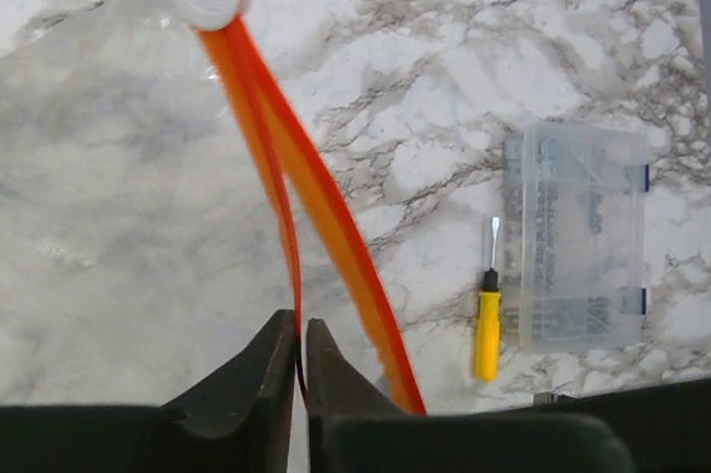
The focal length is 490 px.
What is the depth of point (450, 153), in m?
0.435
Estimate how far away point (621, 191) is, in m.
0.455
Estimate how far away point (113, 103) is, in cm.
33.8
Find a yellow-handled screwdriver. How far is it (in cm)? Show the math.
Pixel: (486, 353)
Edges: (485, 380), (494, 218)
Size in pixels = √((494 - 485)² + (380 - 218)²) = 162 px
Real size ≈ 14.9 cm
Distance from the camera = focal length × real size / size in pixels = 490 × 14.9 / 162 = 45.1 cm
